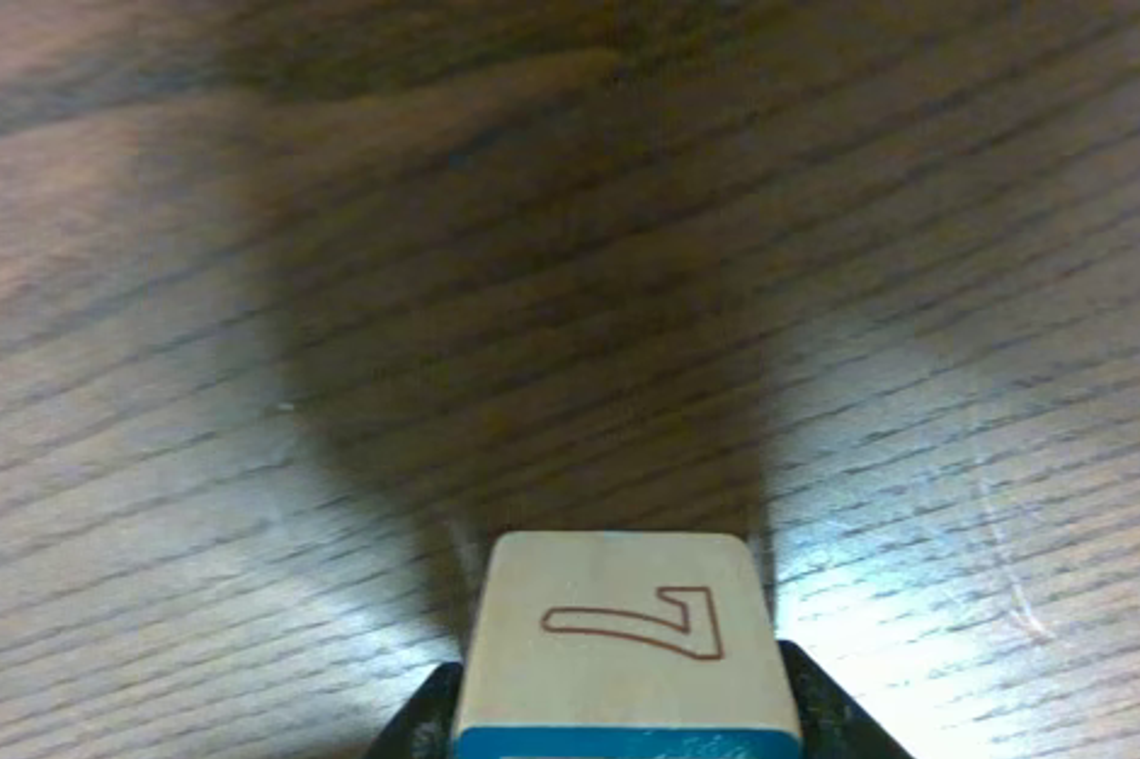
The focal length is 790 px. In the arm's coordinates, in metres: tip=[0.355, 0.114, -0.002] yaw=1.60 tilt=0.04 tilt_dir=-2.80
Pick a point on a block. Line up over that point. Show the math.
Block: at (629, 735)
Going straight down, the gripper lands at: (594, 721)
Gap right in the picture: about 0.003 m
Gap up in the picture: about 0.016 m
Picture right, in the arm's axes = (cos(yaw), sin(yaw)) = (cos(1.60), sin(1.60)) = (-0.029, 1.000)
Picture up, in the arm's axes = (-sin(yaw), cos(yaw)) = (-1.000, -0.029)
Move = gap right * picture right + gap up * picture up = 0.003 * (-0.029, 1.000) + 0.016 * (-1.000, -0.029) = (-0.016, 0.003) m
Goal = tip + move = (0.355, 0.114) + (-0.016, 0.003) = (0.339, 0.117) m
Length of the move = sqrt((-0.016)^2 + 0.003^2) = 0.016 m
Already lined up (within 0.02 m)? 0.016 < 0.02, so yes
